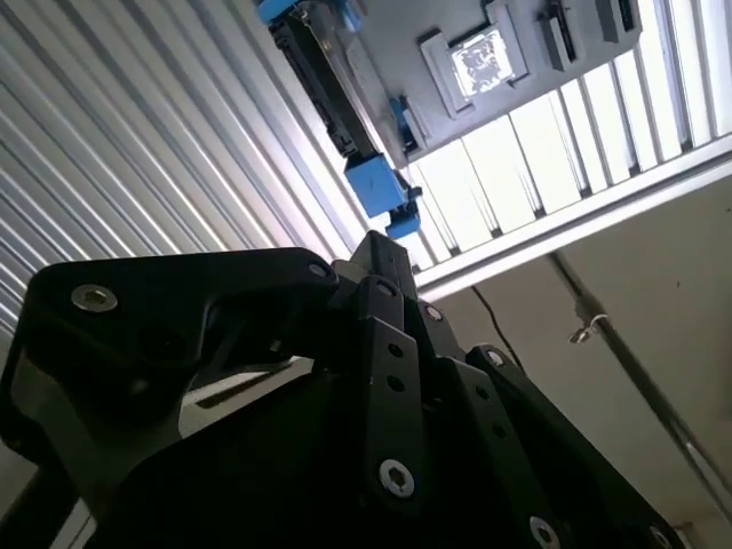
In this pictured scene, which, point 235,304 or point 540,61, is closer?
point 235,304

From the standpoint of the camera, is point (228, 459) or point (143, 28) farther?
point (143, 28)

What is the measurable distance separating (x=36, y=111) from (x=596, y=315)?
1.949 ft

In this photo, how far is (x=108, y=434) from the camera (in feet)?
0.217

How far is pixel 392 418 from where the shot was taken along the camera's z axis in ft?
0.240

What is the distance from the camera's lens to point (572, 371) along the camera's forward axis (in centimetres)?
101.6

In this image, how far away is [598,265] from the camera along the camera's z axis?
101.7 centimetres

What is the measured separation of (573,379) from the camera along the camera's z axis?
1029 mm

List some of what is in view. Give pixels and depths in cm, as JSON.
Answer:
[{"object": "chip", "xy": [480, 60], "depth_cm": 30.5}, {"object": "disk", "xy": [333, 96], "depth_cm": 19.3}]

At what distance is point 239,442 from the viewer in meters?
0.066

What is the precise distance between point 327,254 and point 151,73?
0.196 metres

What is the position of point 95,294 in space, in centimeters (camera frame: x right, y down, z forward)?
(-4.4, 0.3, 7.3)

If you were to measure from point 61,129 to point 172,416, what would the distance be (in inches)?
14.78

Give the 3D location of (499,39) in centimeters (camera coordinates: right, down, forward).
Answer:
(8.9, -15.6, 29.9)

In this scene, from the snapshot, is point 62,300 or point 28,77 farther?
point 28,77

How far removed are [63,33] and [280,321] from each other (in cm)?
34.1

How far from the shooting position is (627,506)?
8.0 centimetres

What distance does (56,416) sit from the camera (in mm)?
69
